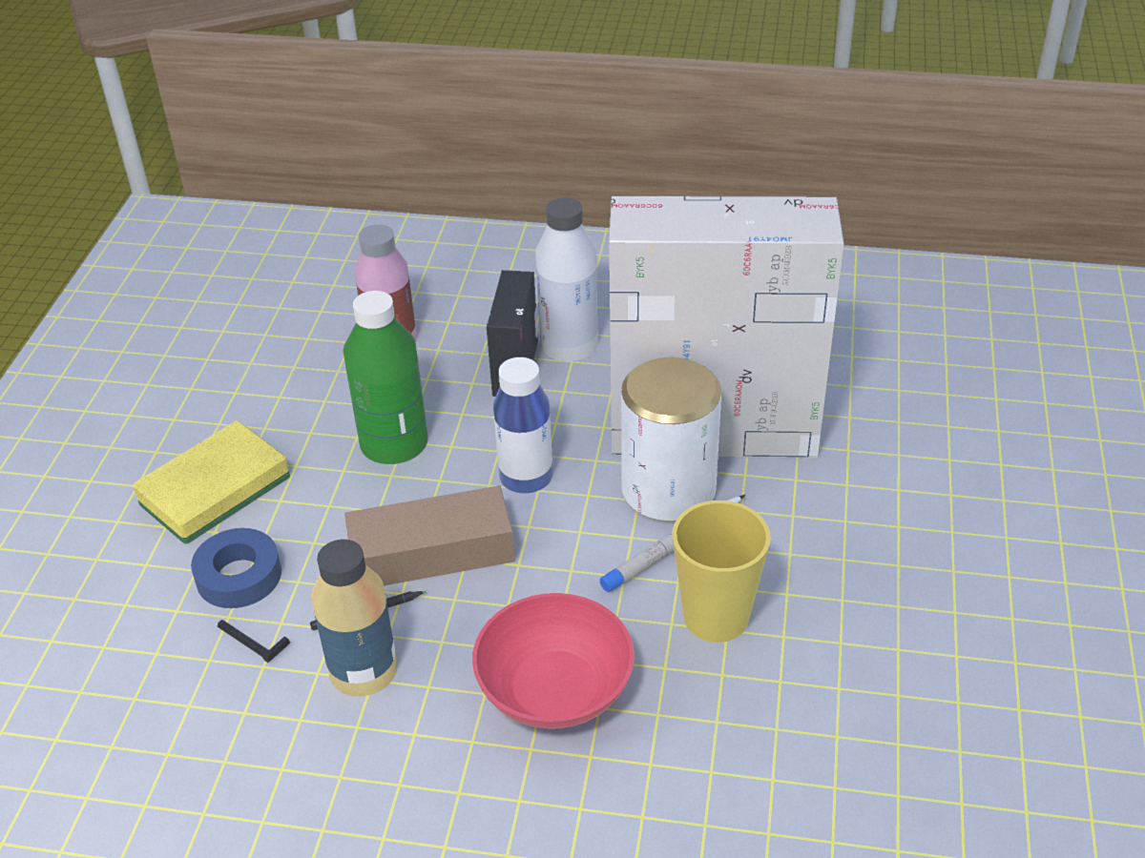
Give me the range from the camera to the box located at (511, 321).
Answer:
116.8 centimeters.
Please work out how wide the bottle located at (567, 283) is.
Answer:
4.9 centimeters.
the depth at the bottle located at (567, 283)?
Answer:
119.2 centimeters.
